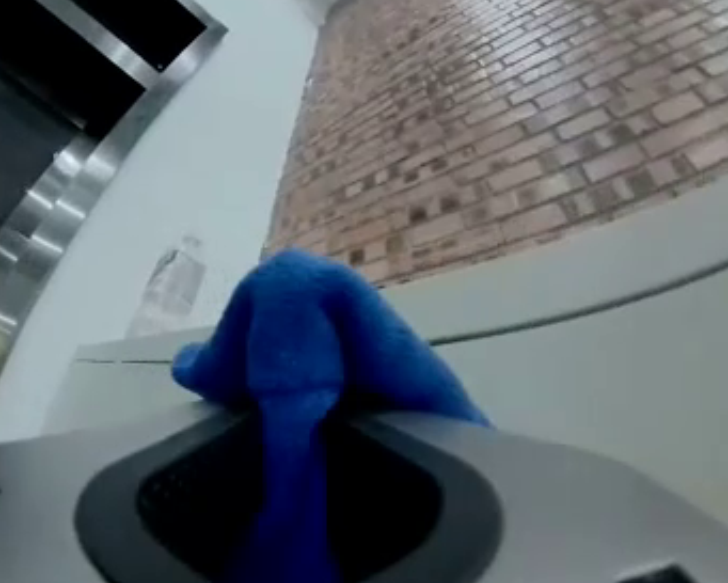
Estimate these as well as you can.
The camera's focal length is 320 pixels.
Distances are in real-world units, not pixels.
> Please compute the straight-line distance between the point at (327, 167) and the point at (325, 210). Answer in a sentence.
The actual distance between the point at (327, 167) and the point at (325, 210) is close to 8.0 inches.
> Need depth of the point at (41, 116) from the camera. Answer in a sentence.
Along the camera's viewing axis, the point at (41, 116) is 22.8 inches out.
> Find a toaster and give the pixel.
I'd need a view that shows the toaster, and this one doesn't.
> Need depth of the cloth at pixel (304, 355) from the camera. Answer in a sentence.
Seen from the camera, the cloth at pixel (304, 355) lies at a depth of 3.6 inches.
